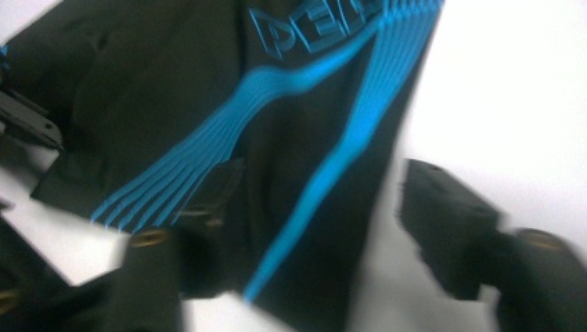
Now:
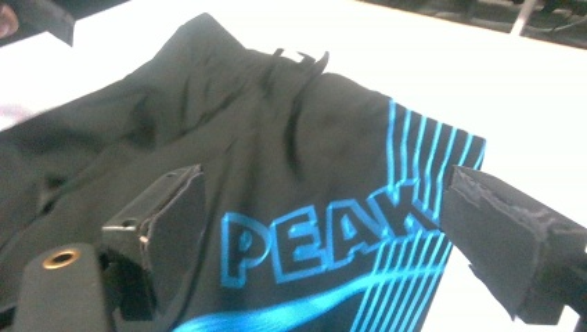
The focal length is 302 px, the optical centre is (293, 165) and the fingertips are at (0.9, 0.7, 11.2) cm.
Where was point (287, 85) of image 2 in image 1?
out of view
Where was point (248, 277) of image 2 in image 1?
[284, 56]
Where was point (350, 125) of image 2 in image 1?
out of view
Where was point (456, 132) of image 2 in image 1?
out of view
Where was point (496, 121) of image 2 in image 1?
out of view
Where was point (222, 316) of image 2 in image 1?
[275, 70]
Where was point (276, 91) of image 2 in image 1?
out of view
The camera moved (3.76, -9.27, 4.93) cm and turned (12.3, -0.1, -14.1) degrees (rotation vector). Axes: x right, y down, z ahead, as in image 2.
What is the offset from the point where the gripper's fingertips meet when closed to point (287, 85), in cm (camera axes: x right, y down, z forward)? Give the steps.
Match in image 1: out of view, so can't triangulate
Depth ≈ 28.2 cm
Right of the camera = (x - centre x) × depth / focal length = (287 - 293) × 28.2 / 302 = -0.6 cm
Down from the camera = (y - centre y) × depth / focal length = (85 - 165) × 28.2 / 302 = -7.5 cm
From the fingertips = (right, down, depth) - fingertips = (-0.6, -7.5, 28.2) - (0.9, 0.7, 11.2) = (-1.5, -8.2, 17.0) cm
Is that point where the fingertips would close? no
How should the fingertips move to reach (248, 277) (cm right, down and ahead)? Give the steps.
Match in image 1: (284, 56)
Lens distortion: small
Without the rotation = (284, 56) rotated by (-12.3, 0.1, 14.1) degrees = (303, 125)
Disparity in y = 125 - 277 = -152 px
Pixels from centre = 125 - 165 = -40 px
Depth = (focal length × move down - pixels from centre × move ahead) / disparity = (302 × (-9.27) - (-40) × 4.93) / (-152) = (-2799.54 - (-197.2)) / (-152) = -2602.34 / (-152) = 17.1 cm
Right of the camera = (x - centre x) × depth / focal length = (248 - 293) × 17.1 / 302 = -2.5 cm
Down from the camera = (y - centre y) × depth / focal length = (277 - 165) × 17.1 / 302 = 6.3 cm
From the fingertips = (right, down, depth) - fingertips = (-2.5, 6.3, 17.1) - (0.9, 0.7, 11.2) = (-3.4, 5.6, 5.9) cm
Is that point where the fingertips would close? no
